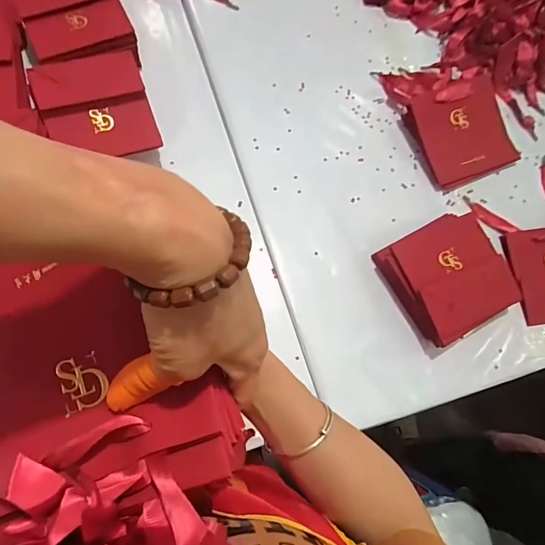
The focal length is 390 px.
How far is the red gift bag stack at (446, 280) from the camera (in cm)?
54.2
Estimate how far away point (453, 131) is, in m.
0.583
